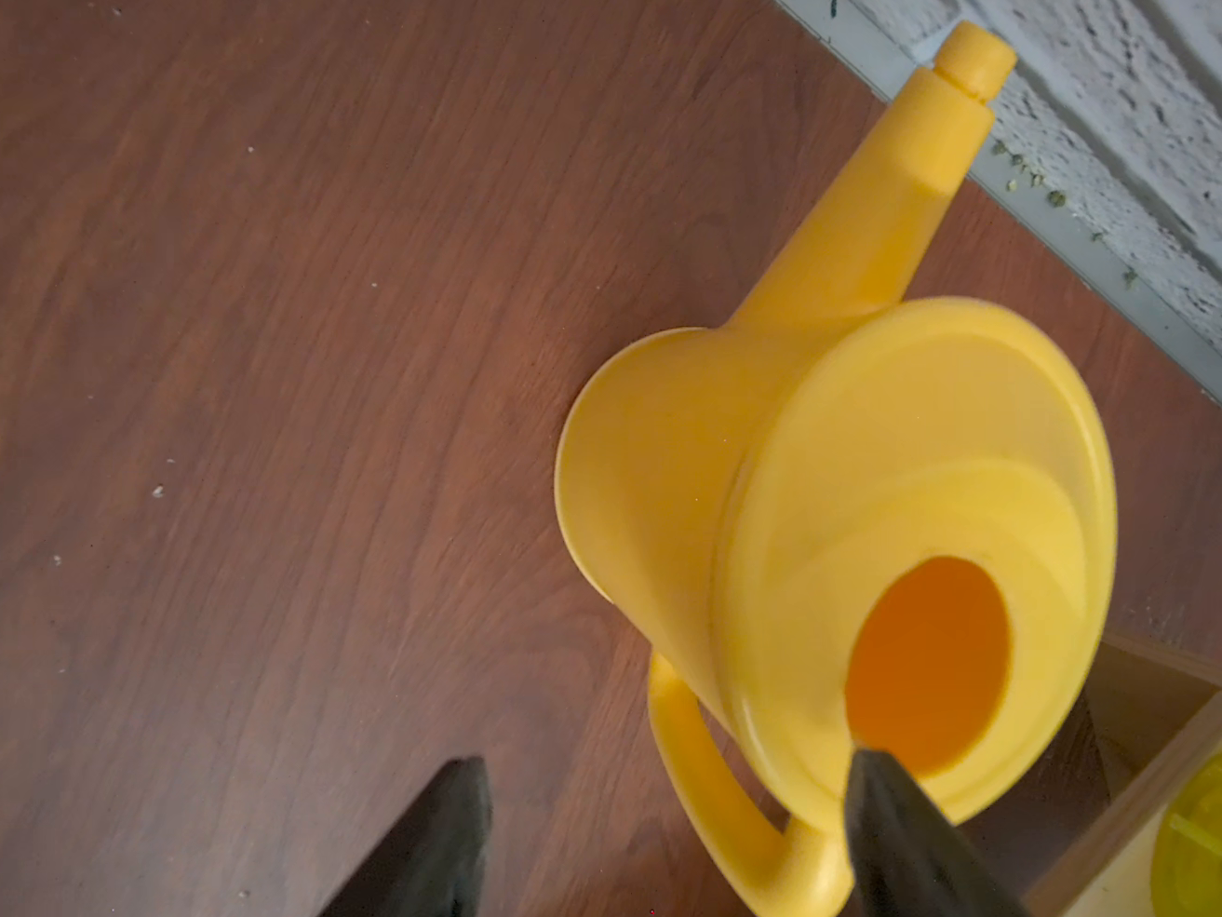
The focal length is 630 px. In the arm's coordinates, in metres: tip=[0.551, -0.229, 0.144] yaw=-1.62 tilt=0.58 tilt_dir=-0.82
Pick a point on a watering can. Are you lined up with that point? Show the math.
Watering can: at (858, 523)
Where the gripper would land: (516, 561)
Gap right in the picture ~ 0.030 m
Gap up in the picture ~ 0.035 m
Picture right, in the arm's axes = (cos(yaw), sin(yaw)) = (cos(-1.62), sin(-1.62)) = (-0.049, -0.999)
Picture up, in the arm's axes = (-sin(yaw), cos(yaw)) = (0.999, -0.049)
Move = gap right * picture right + gap up * picture up = 0.030 * (-0.049, -0.999) + 0.035 * (0.999, -0.049) = (0.033, -0.032) m
Target = tip + move = (0.551, -0.229) + (0.033, -0.032) = (0.584, -0.261) m
Distance to move = sqrt(0.033**2 + (-0.032)**2) = 0.046 m
Lined up (within 0.02 m)? 0.046 >= 0.02, so no
